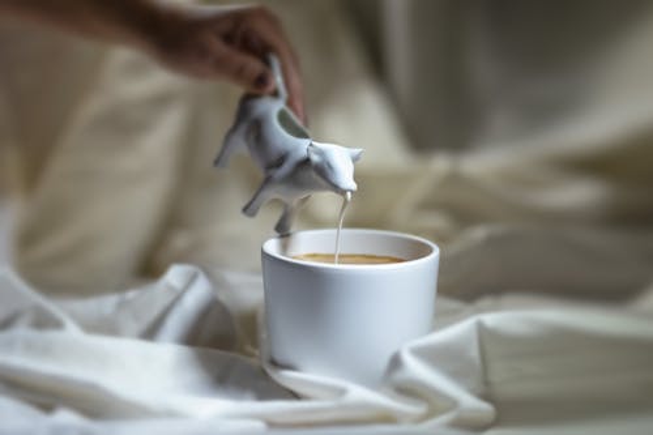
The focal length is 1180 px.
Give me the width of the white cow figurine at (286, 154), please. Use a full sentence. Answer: From the image, the width of the white cow figurine at (286, 154) is estimated at 0.05 m.
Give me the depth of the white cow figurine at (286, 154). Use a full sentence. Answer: The camera is separated from the white cow figurine at (286, 154) by 0.62 m.
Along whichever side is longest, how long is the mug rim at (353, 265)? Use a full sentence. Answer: In the real world, the longest dimension of the mug rim at (353, 265) is about 0.09 m.
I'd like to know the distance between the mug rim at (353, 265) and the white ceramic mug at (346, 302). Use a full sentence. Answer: The mug rim at (353, 265) and the white ceramic mug at (346, 302) are 0.02 m apart.
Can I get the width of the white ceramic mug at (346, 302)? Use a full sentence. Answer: The width across the white ceramic mug at (346, 302) works out to 0.09 m.
